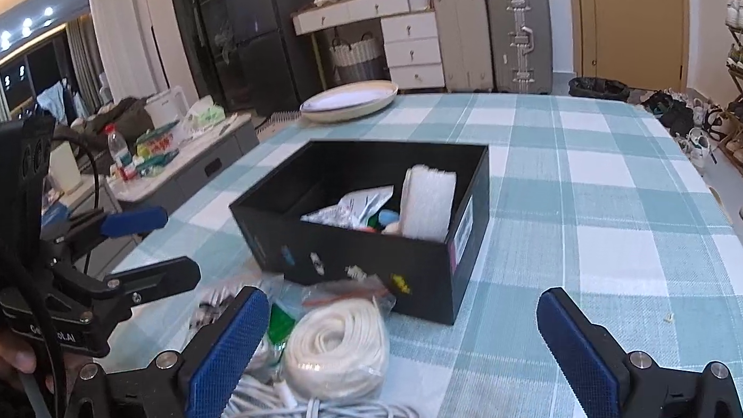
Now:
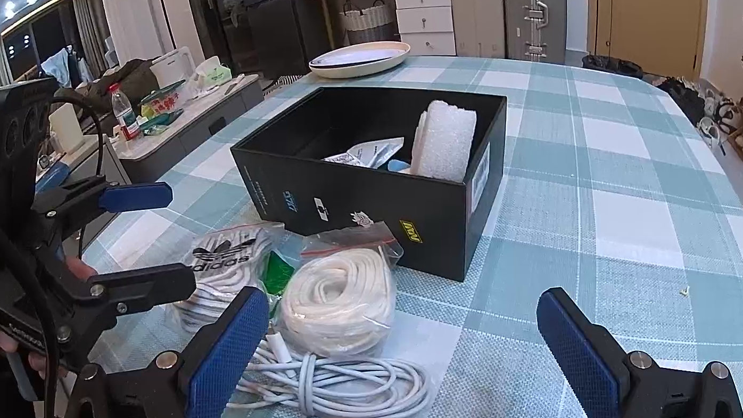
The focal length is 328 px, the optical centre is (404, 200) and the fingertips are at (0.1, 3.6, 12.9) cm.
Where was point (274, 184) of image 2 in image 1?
[272, 240]
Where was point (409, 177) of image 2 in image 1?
[396, 238]
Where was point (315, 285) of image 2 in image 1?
[315, 336]
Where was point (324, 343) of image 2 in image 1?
[326, 389]
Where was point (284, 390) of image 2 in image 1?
out of view
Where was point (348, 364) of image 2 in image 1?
[349, 406]
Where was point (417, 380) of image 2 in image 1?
out of view
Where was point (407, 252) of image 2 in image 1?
[400, 301]
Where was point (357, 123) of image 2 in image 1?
[348, 174]
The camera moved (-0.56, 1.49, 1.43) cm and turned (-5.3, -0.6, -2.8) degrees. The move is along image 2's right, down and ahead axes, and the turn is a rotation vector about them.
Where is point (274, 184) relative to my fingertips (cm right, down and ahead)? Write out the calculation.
In image 1: (272, 240)
Lens distortion: too large to triangulate
Estimated depth ≈ 21.9 cm
Right of the camera ≈ -9.1 cm
Down from the camera ≈ -1.1 cm
From the fingertips = (right, down, depth) − fingertips = (-9.1, -1.1, 21.9) − (0.1, 3.6, 12.9) = (-9.2, -4.7, 9.0) cm
Between the fingers? no
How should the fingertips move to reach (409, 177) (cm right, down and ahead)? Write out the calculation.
In image 1: (396, 238)
Lens distortion: small
Without the rotation = (396, 238) rotated by (5.3, 0.6, 2.8) degrees = (398, 207)
Shift in y = 207 − 177 = 30 px
Pixels from centre = 207 − 200 = 7 px
Depth = (focal length × move down − pixels from centre × move ahead) / shift = (328 × 1.49 − 7 × 1.43) / 30 = (488.72 − 10.01) / 30 = 478.71 / 30 = 16.0 cm
Right of the camera = (x − centre x) × depth / focal length = (409 − 404) × 16.0 / 328 = 0.2 cm
Down from the camera = (y − centre y) × depth / focal length = (177 − 200) × 16.0 / 328 = -1.1 cm
From the fingertips = (right, down, depth) − fingertips = (0.2, -1.1, 16.0) − (0.1, 3.6, 12.9) = (0.1, -4.7, 3.1) cm
Between the fingers? no
